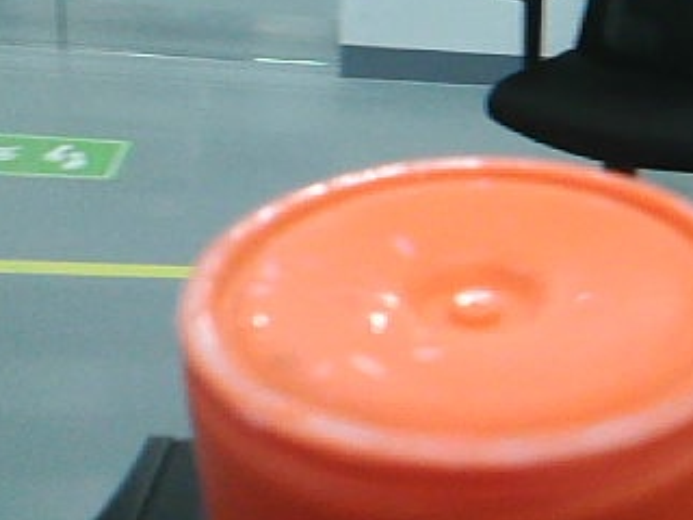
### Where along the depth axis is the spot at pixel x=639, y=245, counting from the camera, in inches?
3.4 in

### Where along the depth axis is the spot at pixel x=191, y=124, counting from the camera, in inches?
121.8 in

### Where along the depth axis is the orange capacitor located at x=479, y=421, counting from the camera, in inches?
2.8 in

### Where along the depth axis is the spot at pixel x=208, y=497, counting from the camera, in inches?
3.3 in

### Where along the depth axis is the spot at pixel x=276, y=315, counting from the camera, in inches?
3.3 in

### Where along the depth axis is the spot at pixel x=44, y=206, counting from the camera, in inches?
100.8 in

